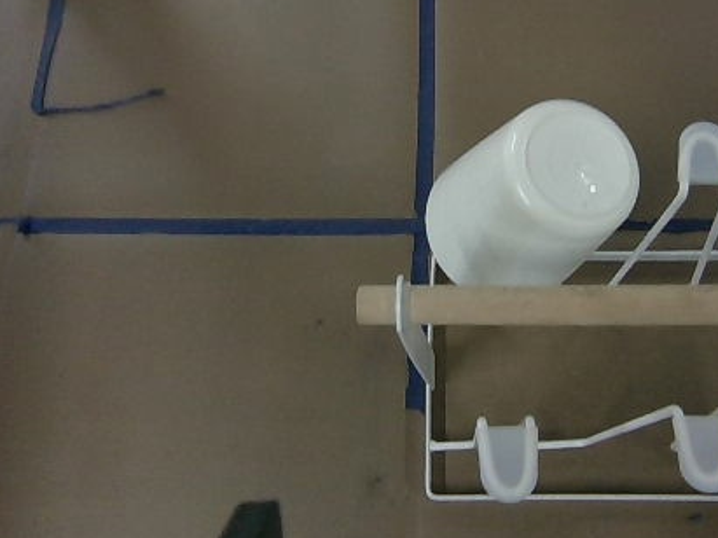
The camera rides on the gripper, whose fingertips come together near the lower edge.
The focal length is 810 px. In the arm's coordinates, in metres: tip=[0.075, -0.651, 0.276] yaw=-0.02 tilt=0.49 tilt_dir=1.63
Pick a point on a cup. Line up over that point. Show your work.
Cup: at (533, 198)
Going straight down, the gripper lands at: (517, 534)
Error right in the image: about 0.010 m
Error up in the image: about 0.114 m
Image right, in the arm's axes = (cos(yaw), sin(yaw)) = (cos(-0.02), sin(-0.02)) = (1.000, -0.020)
Image up, in the arm's axes = (-sin(yaw), cos(yaw)) = (0.020, 1.000)
Move = error right * image right + error up * image up = 0.010 * (1.000, -0.020) + 0.114 * (0.020, 1.000) = (0.012, 0.114) m
New position = tip + move = (0.075, -0.651) + (0.012, 0.114) = (0.087, -0.537) m
Length of the move = sqrt(0.012^2 + 0.114^2) = 0.115 m
Lined up before moving (within 0.02 m)? 0.115 >= 0.02, so no
